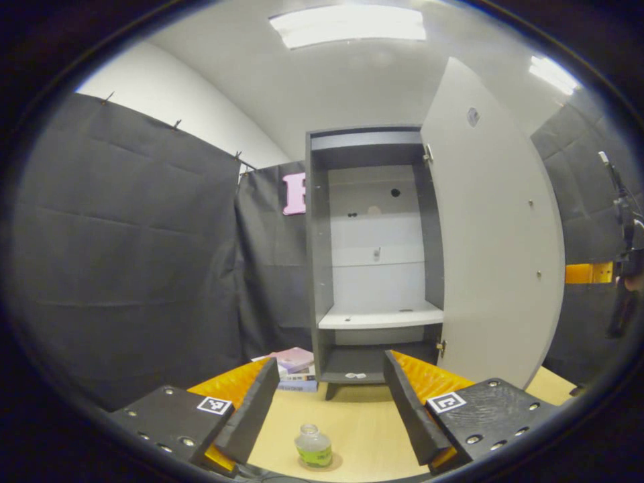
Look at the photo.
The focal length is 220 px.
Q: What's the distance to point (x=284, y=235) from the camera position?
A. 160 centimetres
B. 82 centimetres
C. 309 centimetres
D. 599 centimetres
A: B. 82 centimetres
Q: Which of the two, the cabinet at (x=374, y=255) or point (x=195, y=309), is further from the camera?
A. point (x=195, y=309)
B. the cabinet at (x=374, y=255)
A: A. point (x=195, y=309)
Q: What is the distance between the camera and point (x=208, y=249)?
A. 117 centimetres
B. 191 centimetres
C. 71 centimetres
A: C. 71 centimetres
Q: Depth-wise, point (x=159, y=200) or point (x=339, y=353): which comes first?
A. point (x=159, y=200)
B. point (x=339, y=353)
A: B. point (x=339, y=353)
